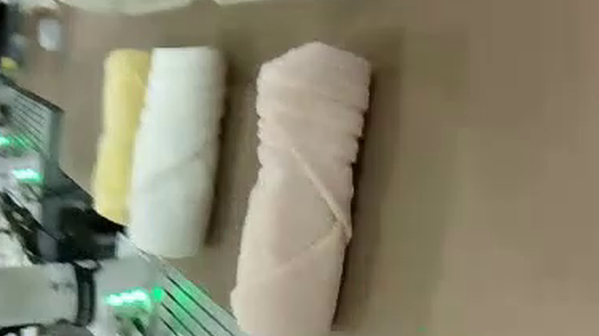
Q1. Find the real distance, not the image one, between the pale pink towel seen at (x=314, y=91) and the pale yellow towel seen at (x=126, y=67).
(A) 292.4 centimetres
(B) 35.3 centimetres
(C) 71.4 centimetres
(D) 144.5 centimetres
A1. B

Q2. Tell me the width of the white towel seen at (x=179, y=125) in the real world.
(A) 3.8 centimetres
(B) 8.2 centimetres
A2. B

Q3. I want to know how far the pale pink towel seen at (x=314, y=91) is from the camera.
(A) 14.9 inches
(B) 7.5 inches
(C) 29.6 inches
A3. A

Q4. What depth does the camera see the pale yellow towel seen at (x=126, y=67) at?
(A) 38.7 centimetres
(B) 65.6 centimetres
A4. B

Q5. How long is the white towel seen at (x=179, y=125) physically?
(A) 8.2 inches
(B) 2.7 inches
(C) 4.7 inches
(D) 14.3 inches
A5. A

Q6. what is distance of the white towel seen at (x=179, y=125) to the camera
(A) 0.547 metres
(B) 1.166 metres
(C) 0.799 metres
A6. A

